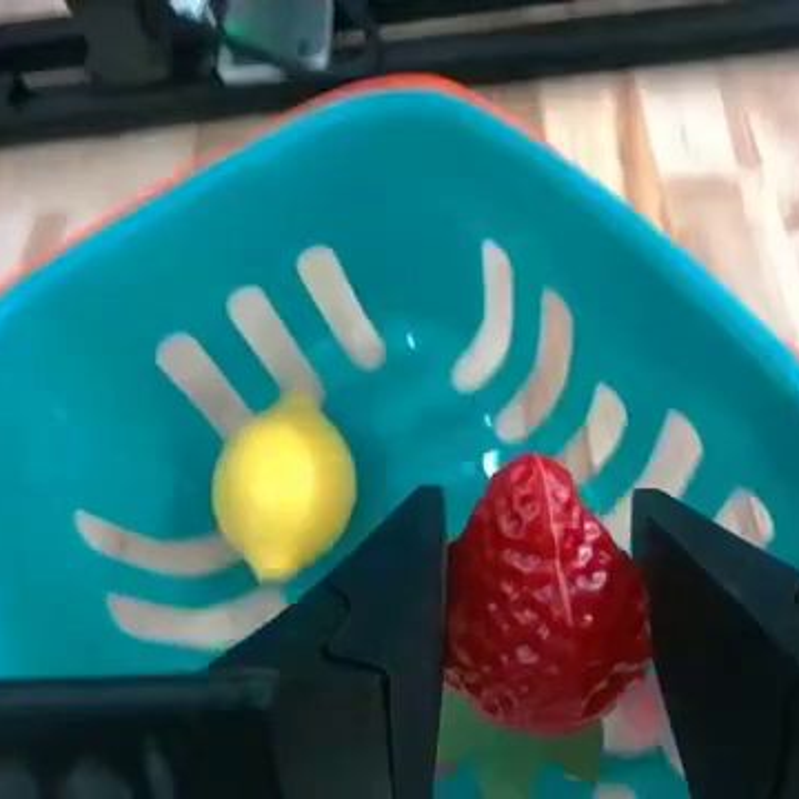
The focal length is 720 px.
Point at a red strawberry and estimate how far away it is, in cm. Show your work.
Pixel: (549, 624)
Opposite edges: (544, 733), (554, 463)
Size in the image = sqrt((554 - 544)**2 + (733 - 463)**2) = 270 px
Actual size ~ 3.6 cm
Distance from the camera = focal length * actual size / size in the image = 720 * 3.6 / 270 = 9.6 cm
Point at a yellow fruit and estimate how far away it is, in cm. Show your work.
Pixel: (282, 480)
Opposite edges: (227, 536), (342, 442)
Size in the image = sqrt((342 - 227)**2 + (536 - 442)**2) = 149 px
Actual size ~ 4.4 cm
Distance from the camera = focal length * actual size / size in the image = 720 * 4.4 / 149 = 21.3 cm
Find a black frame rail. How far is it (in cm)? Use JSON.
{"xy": [100, 69], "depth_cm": 32.7}
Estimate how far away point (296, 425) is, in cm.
22.3
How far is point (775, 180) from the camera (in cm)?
29.9
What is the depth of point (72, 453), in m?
0.197
